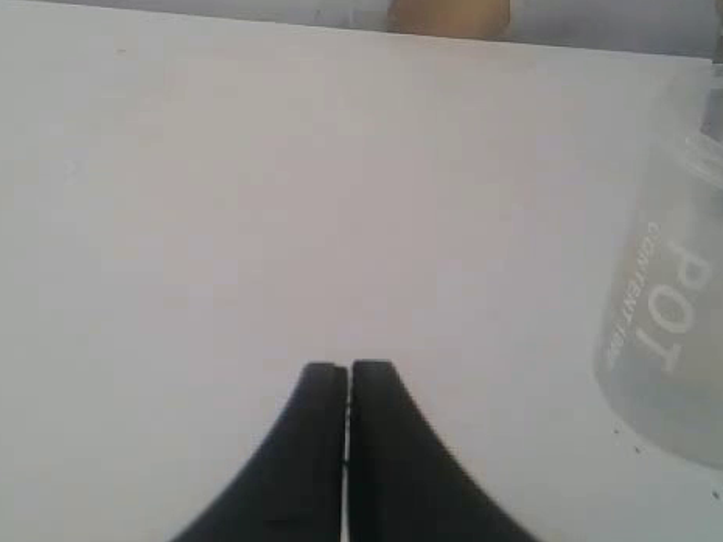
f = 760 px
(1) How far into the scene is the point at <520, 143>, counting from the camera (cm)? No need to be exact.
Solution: 53
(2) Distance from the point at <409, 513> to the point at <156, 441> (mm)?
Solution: 249
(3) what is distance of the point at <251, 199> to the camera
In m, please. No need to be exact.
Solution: 0.45
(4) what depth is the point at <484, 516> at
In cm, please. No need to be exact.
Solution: 8
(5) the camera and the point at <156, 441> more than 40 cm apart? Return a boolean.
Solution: false
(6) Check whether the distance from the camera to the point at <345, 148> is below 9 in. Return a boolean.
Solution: false
